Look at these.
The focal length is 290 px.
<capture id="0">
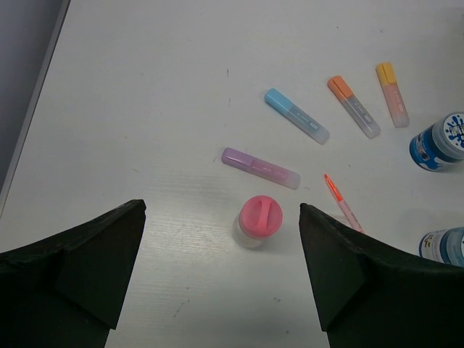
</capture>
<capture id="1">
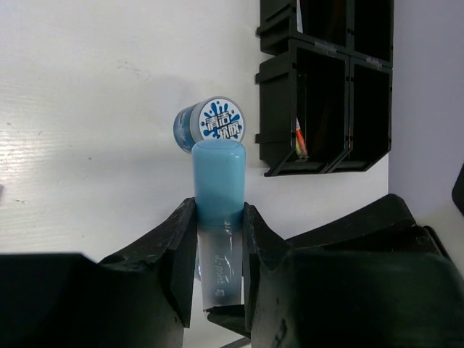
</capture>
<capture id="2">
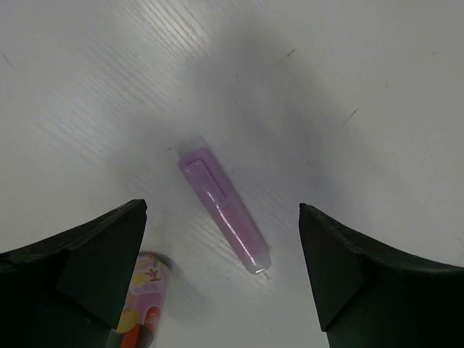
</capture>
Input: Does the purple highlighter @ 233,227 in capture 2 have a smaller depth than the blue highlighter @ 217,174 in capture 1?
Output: no
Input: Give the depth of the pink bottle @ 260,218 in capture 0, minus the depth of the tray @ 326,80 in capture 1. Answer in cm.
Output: -17.1 centimetres
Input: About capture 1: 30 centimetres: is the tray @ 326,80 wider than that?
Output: no
